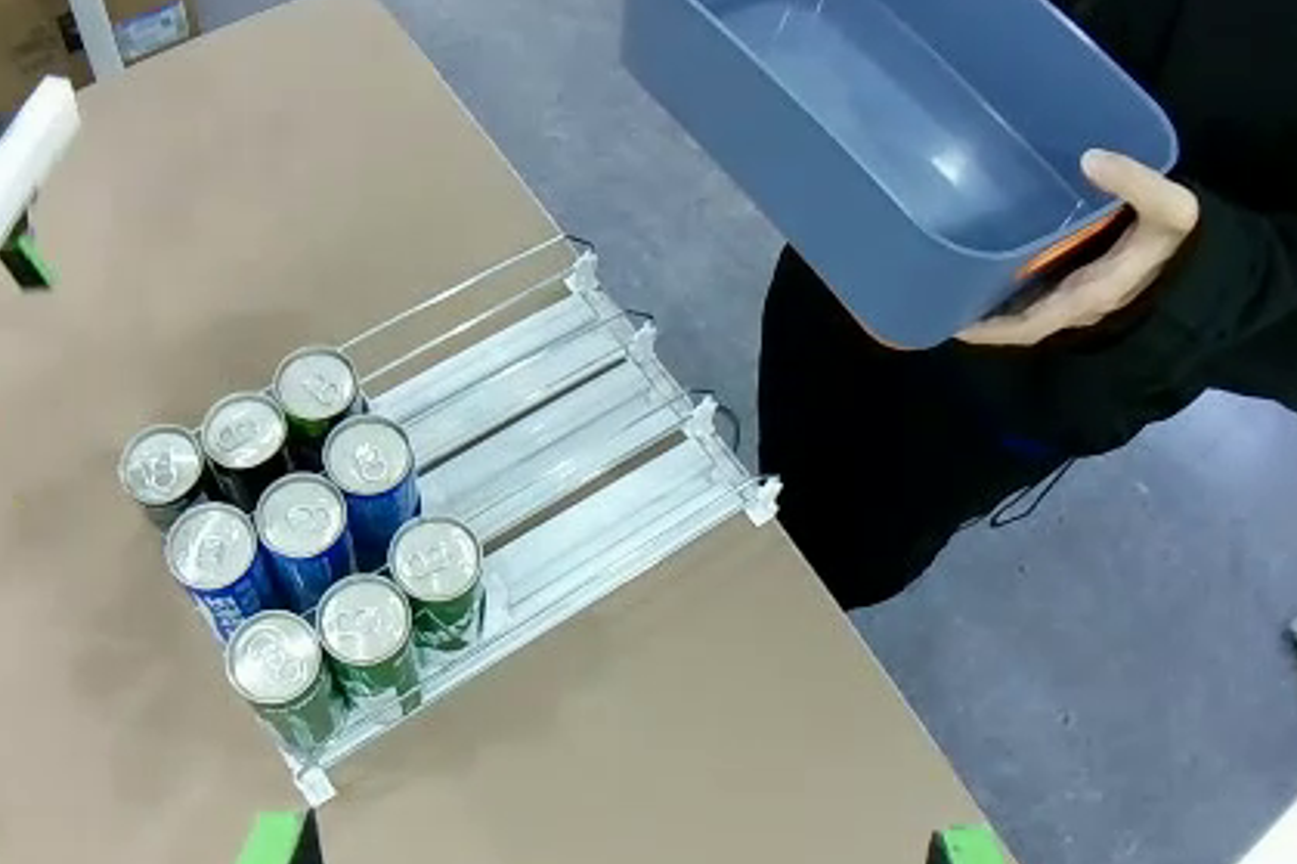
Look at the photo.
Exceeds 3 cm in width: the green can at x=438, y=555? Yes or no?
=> yes
